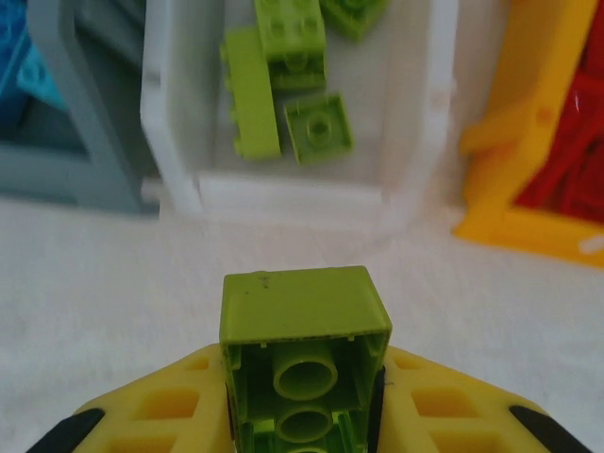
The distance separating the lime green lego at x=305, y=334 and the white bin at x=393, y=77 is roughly 0.186 metres.
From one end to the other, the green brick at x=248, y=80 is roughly 0.065 metres.
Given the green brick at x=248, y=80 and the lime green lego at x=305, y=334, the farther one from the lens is the green brick.
